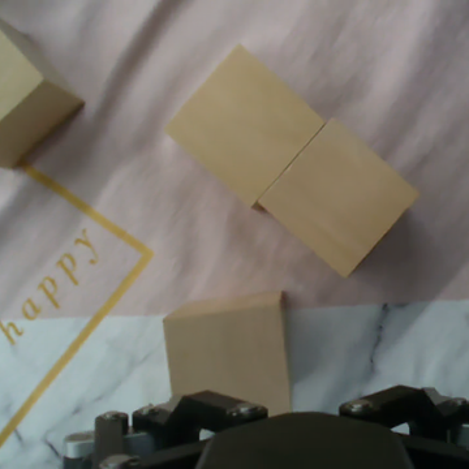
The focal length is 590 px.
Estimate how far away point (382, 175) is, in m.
0.299
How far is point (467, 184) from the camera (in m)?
0.359
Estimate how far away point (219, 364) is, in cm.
29.6
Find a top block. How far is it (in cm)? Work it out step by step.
Location: (245, 124)
Edges: (201, 86), (288, 164)
Span in pixels = √((288 − 201)² + (164 − 86)²) = 117 px
Real span ≈ 5.9 cm
Distance = focal length × real span / span in pixels = 590 × 5.9 / 117 = 29.8 cm
